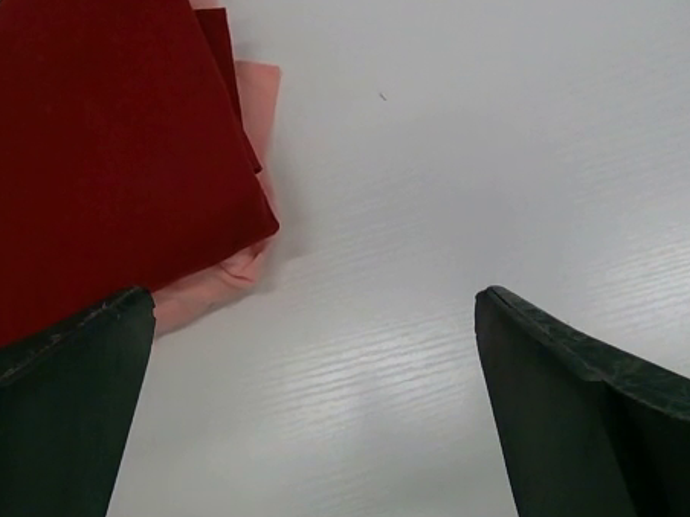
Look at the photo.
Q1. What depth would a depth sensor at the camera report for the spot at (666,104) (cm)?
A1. 33.2

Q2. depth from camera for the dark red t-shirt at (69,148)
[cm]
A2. 32.0

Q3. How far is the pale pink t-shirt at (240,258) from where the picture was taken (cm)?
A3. 32.1

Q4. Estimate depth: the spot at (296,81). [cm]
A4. 37.6

